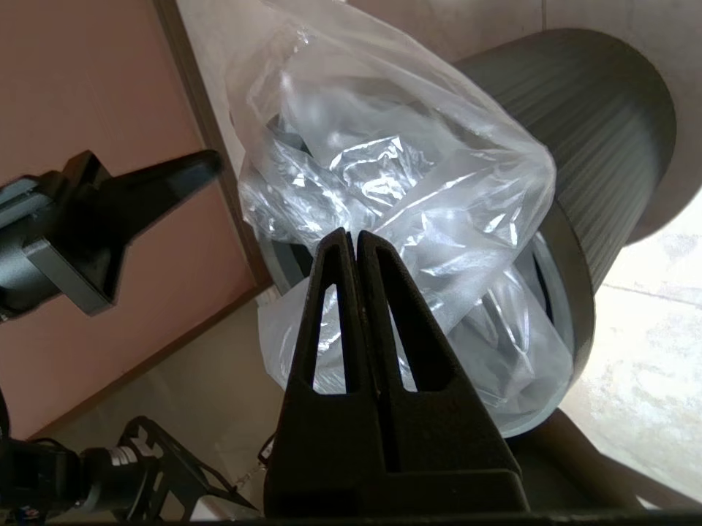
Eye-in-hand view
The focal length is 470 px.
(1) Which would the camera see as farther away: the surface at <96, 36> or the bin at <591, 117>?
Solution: the surface at <96, 36>
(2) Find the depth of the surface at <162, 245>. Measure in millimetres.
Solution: 865 millimetres
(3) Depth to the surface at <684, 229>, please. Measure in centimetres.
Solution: 44.5 centimetres
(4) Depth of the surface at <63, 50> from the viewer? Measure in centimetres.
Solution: 68.7 centimetres
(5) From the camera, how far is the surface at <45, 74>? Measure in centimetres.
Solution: 67.7 centimetres
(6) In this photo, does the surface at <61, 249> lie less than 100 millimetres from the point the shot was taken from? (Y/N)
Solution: N
